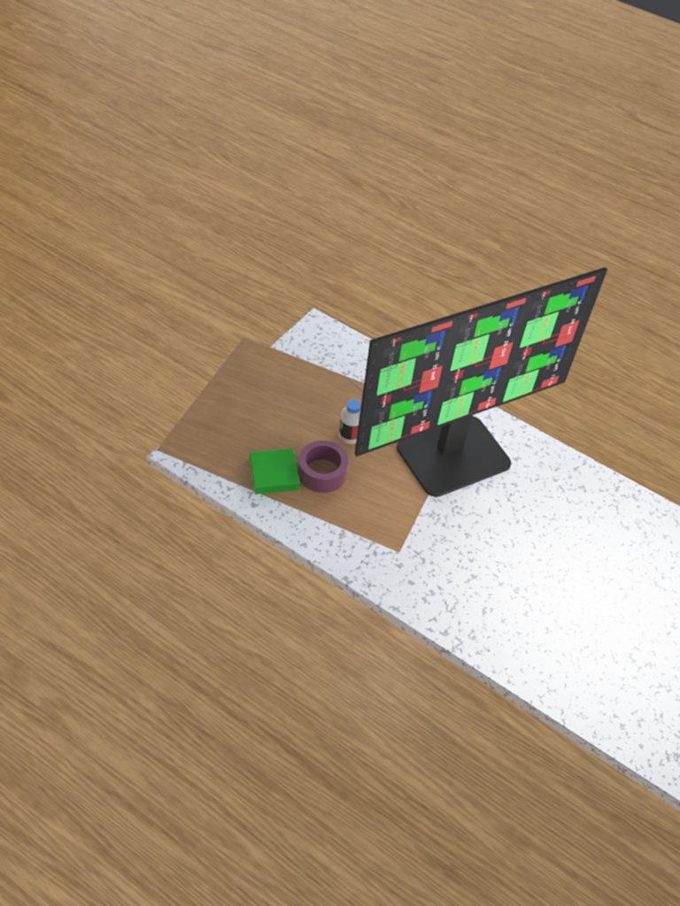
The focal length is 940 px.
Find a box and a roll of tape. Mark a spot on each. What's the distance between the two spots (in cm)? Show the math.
Box: pixel (274, 471), depth ≈ 200.2 cm
Roll of tape: pixel (324, 454), depth ≈ 204.8 cm
Gap across the image ≈ 11.1 cm
Depth gap = 204.8 − 200.2 = 4.6 cm
Straight-line distance = √(gap across the image² + depth gap²) = √(11.1² + 4.6²) = 12.0 cm
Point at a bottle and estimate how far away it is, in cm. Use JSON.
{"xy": [350, 422], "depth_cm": 204.0}
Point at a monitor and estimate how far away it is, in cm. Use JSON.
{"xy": [469, 379], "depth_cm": 188.4}
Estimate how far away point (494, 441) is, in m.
2.120
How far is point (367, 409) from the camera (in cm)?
179.3
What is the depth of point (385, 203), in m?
4.188
